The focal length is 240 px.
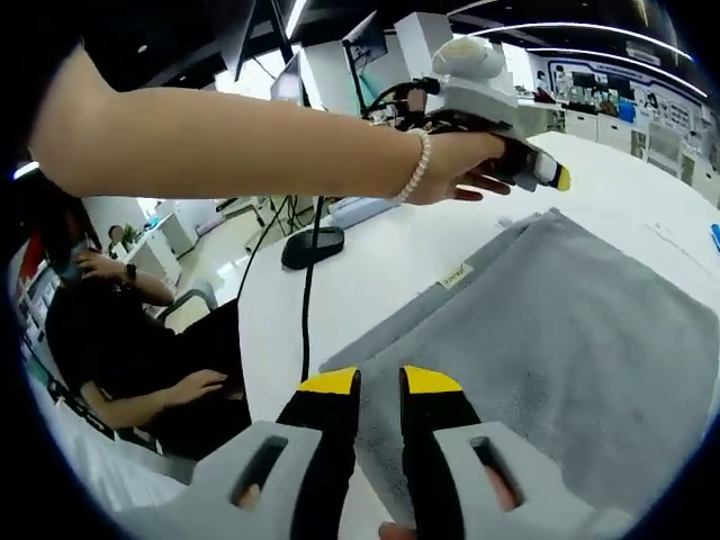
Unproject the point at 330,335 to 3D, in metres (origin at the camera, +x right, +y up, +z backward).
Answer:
(-0.041, -0.071, -0.225)

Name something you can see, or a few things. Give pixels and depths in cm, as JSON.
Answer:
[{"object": "towel", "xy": [563, 349], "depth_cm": 14.0}, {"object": "small pale label", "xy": [455, 276], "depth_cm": 24.2}]

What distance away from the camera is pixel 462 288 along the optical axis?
0.23 metres

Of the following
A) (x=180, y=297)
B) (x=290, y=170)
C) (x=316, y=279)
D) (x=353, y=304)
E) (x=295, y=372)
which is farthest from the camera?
(x=180, y=297)

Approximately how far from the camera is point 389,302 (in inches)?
9.45

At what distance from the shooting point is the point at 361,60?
1.25 meters

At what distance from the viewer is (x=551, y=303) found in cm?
17.6

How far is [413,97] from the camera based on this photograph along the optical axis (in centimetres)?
155.8

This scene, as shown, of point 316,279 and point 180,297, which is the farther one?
point 180,297

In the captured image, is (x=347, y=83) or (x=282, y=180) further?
(x=347, y=83)

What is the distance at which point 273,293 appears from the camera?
0.990 feet

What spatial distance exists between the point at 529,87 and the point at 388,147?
6.38 m

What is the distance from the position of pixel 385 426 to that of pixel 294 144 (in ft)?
0.63

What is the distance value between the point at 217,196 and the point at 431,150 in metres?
0.14

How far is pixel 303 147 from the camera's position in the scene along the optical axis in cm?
11.7

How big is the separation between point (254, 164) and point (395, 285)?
18.7 cm

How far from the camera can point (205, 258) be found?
2.71 m

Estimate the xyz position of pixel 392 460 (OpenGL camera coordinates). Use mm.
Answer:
(14, -134, -120)
